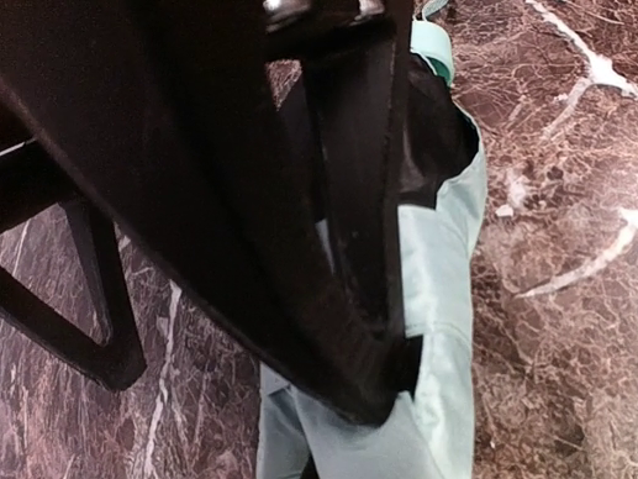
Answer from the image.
| fingertips to the mint fabric at 446,337 | 4 cm. |
